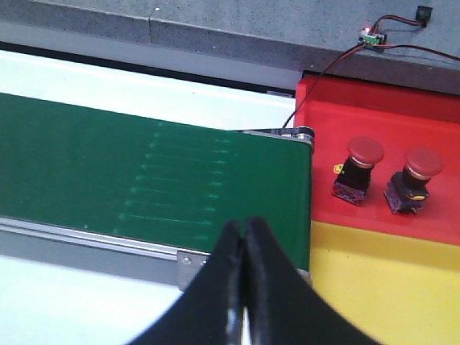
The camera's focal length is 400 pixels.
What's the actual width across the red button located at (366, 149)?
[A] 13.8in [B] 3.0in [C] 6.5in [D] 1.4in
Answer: D
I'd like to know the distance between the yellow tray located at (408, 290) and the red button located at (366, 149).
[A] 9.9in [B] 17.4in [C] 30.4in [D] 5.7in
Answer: D
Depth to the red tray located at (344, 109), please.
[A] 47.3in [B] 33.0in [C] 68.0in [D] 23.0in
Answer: D
